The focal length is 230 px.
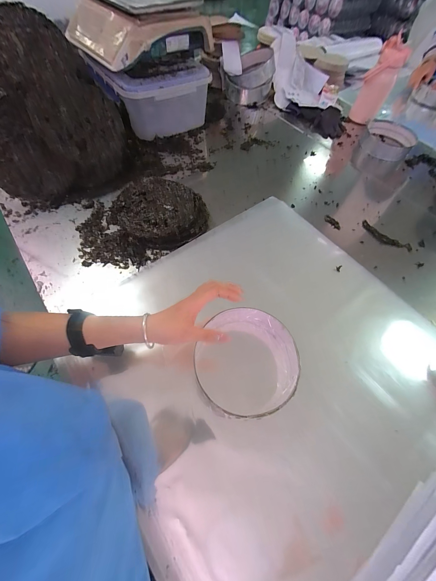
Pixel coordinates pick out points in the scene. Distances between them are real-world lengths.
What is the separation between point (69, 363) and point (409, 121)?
164.3cm

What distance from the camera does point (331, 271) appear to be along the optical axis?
1.783 feet

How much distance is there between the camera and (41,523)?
167mm

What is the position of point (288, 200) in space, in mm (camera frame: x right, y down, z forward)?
(202, -259, 669)

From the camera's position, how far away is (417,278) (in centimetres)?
56.6

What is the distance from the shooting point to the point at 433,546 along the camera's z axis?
302mm

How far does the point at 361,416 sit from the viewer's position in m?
0.399

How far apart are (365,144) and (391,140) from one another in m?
0.159

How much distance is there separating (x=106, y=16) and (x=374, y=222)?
0.921m

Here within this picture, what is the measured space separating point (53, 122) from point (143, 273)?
424 mm

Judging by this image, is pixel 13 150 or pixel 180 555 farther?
pixel 13 150

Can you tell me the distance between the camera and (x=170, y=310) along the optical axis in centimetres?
34.6

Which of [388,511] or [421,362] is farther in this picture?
[421,362]

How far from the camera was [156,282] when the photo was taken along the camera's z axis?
0.509 metres

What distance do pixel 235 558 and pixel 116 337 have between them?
337 mm

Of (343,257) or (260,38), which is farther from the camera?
(260,38)

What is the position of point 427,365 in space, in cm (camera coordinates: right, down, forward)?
(40.5, 14.5, 45.0)

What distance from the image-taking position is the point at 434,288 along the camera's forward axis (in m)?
0.553

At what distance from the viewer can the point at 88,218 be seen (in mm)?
585

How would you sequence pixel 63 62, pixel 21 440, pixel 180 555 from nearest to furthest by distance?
pixel 21 440
pixel 180 555
pixel 63 62

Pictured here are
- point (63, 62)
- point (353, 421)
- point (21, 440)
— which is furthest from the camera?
point (63, 62)

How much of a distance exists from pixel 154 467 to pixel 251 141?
0.919 metres

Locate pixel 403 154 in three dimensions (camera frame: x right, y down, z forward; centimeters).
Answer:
(63.9, -46.8, 80.0)
